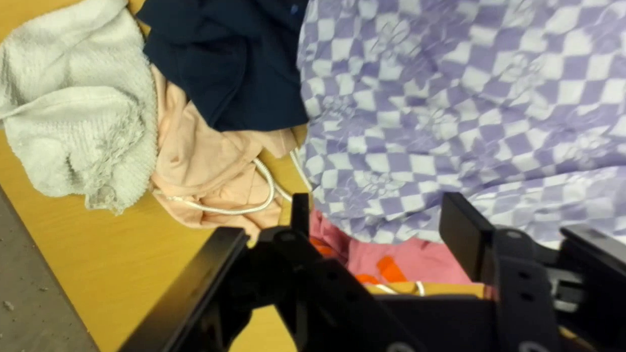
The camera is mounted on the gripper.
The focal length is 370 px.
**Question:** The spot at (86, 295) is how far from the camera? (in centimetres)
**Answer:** Its depth is about 53.1 cm.

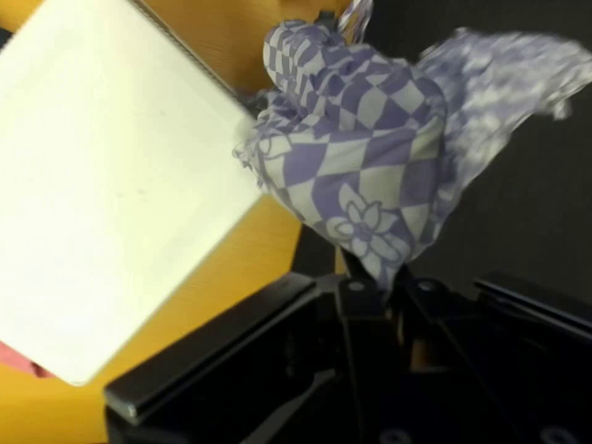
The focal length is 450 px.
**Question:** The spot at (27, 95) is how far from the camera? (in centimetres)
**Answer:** Its depth is about 42.6 cm.

